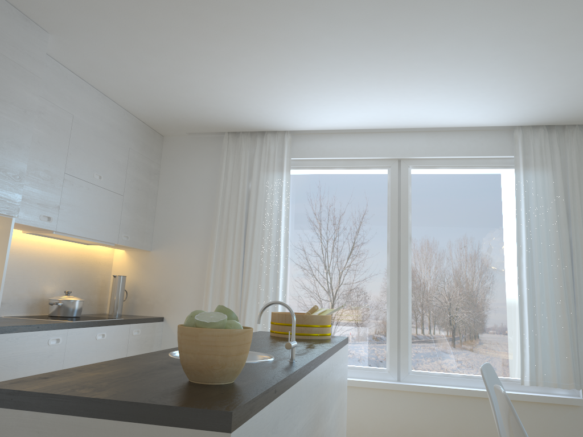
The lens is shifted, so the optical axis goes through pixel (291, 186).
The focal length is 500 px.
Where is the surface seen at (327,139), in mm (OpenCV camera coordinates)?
(333, -445, 4709)

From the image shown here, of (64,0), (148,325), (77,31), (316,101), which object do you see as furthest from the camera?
(148,325)

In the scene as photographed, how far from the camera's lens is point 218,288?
14.9ft

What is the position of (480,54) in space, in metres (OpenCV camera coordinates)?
(1.17, -0.82, 3.12)

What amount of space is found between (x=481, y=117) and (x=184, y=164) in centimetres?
276

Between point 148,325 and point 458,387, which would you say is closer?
point 458,387

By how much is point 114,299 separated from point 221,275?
98cm

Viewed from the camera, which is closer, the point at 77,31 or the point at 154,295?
the point at 77,31

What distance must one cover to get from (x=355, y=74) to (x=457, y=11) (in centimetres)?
93

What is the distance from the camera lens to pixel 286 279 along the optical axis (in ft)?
14.7

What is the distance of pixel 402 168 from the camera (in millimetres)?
4564

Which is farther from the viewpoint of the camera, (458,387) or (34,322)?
(458,387)

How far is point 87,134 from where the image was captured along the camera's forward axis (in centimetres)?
384

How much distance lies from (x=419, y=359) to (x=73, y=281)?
118 inches

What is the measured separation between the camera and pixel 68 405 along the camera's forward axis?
1.08 metres

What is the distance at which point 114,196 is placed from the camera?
13.8 feet

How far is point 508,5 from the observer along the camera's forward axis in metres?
2.60

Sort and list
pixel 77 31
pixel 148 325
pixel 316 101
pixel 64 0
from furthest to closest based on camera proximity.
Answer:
pixel 148 325
pixel 316 101
pixel 77 31
pixel 64 0

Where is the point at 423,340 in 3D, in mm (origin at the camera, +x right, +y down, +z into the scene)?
(1108, 1294, 4236)

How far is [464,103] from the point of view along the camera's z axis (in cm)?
387

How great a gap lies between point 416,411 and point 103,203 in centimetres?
302

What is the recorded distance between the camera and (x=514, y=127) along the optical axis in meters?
4.38

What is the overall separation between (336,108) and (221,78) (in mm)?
1000
